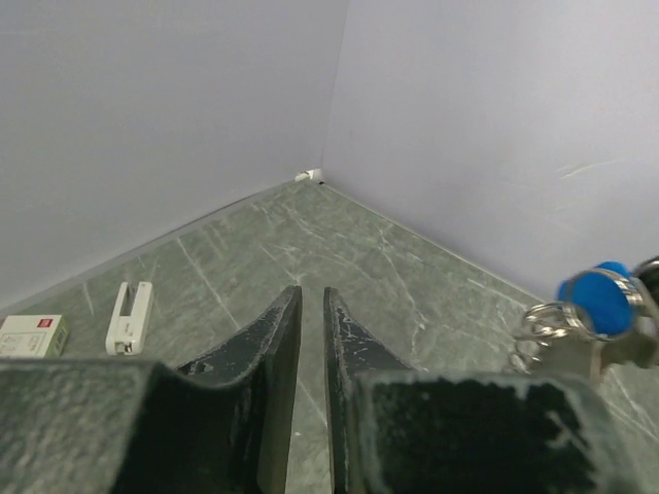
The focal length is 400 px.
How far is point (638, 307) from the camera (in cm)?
11.4
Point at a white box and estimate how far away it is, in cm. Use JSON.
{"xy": [37, 337], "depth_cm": 42.6}
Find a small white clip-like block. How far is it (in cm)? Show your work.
Position in the image: (127, 331)
Edges: (112, 314), (147, 322)
Span in the image = √((147 - 112)² + (322 - 314)²) = 36 px
Actual span ≈ 4.3 cm
Distance from the camera = focal length · actual span / span in the image = 400 · 4.3 / 36 = 47.8 cm
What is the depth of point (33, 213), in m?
0.484
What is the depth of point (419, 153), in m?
0.747
